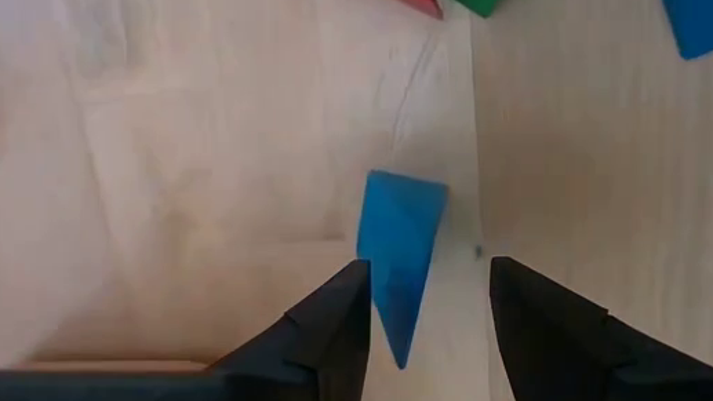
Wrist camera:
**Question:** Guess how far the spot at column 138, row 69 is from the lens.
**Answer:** 16 cm.

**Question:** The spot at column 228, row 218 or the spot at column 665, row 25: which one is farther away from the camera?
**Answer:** The spot at column 228, row 218.

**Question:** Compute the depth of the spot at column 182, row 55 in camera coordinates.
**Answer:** 16 cm.

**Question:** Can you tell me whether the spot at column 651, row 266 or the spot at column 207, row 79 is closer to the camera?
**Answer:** The spot at column 651, row 266.

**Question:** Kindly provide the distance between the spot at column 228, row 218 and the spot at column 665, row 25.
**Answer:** 15 cm.

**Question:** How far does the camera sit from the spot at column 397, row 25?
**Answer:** 14 cm.

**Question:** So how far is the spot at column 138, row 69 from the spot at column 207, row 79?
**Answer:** 3 cm.

